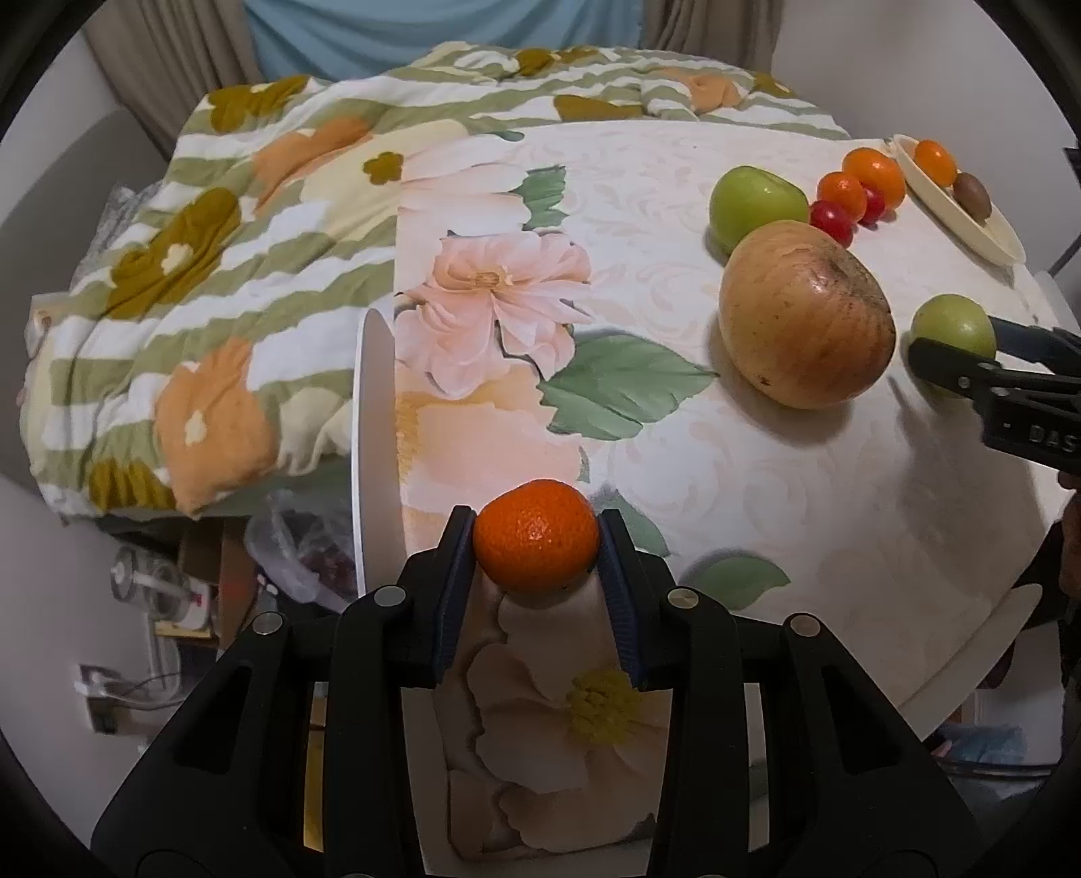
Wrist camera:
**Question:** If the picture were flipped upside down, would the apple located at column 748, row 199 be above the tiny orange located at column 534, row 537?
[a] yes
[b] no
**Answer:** b

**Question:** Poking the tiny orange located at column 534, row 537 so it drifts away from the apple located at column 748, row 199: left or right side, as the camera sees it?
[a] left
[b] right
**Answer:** b

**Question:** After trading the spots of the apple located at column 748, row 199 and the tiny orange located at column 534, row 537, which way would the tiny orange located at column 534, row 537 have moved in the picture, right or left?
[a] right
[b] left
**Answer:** a

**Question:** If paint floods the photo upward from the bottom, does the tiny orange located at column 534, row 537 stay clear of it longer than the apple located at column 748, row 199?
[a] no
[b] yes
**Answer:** a

